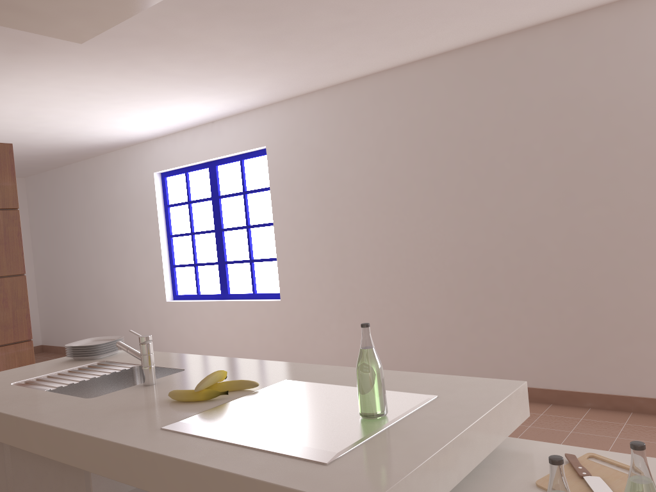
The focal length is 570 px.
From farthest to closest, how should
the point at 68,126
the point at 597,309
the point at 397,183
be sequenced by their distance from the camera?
the point at 68,126
the point at 397,183
the point at 597,309

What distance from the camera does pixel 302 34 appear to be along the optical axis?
347cm

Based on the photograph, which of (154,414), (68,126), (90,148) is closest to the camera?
(154,414)

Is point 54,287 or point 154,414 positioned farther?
point 54,287

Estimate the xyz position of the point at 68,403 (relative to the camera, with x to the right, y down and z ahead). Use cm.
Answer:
(-84, 51, 184)

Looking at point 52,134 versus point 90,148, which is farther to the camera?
point 90,148

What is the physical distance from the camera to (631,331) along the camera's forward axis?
3.49 metres

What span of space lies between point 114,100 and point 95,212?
2.88 meters

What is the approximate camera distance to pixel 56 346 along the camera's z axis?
788 cm

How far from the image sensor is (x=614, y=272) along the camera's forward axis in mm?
3524

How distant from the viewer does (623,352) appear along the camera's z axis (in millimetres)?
3525

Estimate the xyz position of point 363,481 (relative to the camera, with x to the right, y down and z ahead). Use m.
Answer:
(0.07, 0.44, 1.05)

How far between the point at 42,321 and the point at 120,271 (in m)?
2.15

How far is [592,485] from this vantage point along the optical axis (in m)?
1.25

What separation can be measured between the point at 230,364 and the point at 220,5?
6.10ft

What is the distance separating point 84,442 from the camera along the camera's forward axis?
1.50 metres

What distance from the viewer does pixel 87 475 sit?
161 centimetres

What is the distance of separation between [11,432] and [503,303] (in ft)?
10.3

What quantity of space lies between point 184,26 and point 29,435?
232 centimetres

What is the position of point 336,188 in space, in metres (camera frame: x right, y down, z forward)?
(0.07, -0.48, 4.77)

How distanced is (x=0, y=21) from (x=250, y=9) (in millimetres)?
1186

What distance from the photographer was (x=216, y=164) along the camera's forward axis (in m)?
5.79

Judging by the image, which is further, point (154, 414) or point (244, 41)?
point (244, 41)
